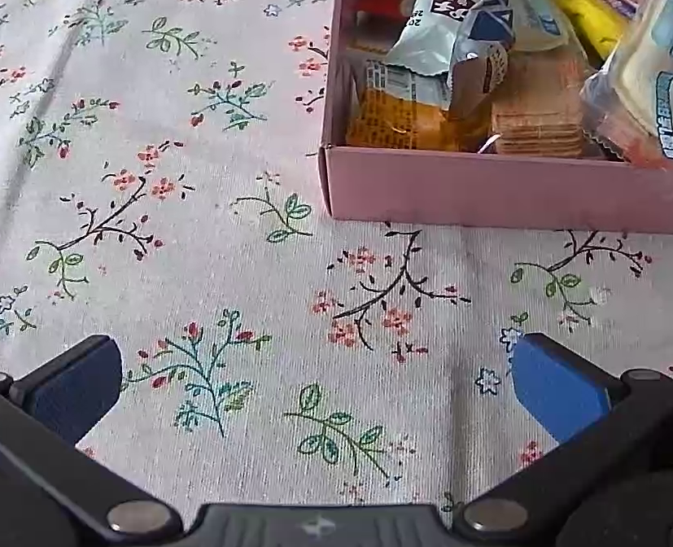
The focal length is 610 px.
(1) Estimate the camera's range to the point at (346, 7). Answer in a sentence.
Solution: In camera coordinates, the point at (346, 7) has a depth of 9.8 inches.
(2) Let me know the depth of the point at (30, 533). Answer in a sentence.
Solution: The camera is separated from the point at (30, 533) by 2.2 inches.
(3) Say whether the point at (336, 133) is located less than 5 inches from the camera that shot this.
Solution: No.
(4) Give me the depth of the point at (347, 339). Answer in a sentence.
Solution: The point at (347, 339) has a depth from the camera of 8.5 inches.
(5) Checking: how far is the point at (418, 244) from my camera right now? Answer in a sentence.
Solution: The image puts the point at (418, 244) at a depth of 9.1 inches.
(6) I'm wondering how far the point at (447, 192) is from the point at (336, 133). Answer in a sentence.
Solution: The distance from the point at (336, 133) to the point at (447, 192) is 1.8 inches.
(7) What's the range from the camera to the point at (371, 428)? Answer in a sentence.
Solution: Relative to the camera, the point at (371, 428) sits at a depth of 7.9 inches.
